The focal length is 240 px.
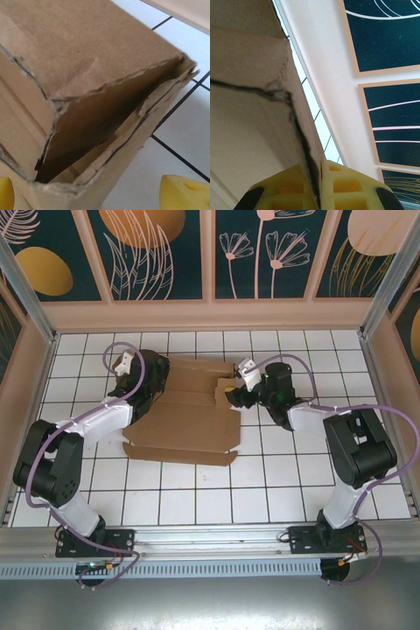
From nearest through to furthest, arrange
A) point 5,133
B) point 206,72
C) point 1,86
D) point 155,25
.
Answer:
point 5,133
point 1,86
point 206,72
point 155,25

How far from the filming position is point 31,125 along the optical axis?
8.98 inches

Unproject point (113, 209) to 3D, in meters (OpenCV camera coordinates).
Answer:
(0.006, 0.084, 0.193)

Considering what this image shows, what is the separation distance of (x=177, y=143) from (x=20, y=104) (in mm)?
162

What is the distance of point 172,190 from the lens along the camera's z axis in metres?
0.083

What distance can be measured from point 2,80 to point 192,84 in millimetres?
217

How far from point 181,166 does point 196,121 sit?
57mm

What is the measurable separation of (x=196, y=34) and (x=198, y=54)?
0.141 feet

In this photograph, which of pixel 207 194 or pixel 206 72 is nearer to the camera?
pixel 207 194

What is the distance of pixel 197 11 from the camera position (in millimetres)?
378

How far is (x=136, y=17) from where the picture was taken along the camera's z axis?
1.199 ft

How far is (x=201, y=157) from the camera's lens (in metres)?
0.232

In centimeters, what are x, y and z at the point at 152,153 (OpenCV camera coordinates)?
(4.4, 4.5, 22.8)

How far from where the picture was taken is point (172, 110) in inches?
10.28

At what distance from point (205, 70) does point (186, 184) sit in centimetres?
25.4

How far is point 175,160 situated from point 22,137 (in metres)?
0.144

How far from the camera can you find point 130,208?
195 millimetres

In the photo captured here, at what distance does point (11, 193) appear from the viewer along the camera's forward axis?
0.090 m

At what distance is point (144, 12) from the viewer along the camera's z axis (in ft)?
1.230

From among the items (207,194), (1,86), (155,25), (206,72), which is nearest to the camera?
(207,194)

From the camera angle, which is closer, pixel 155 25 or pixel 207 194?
pixel 207 194

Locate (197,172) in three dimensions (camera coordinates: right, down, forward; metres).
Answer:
(0.082, 0.060, 0.222)

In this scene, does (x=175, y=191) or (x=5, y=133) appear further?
(x=5, y=133)
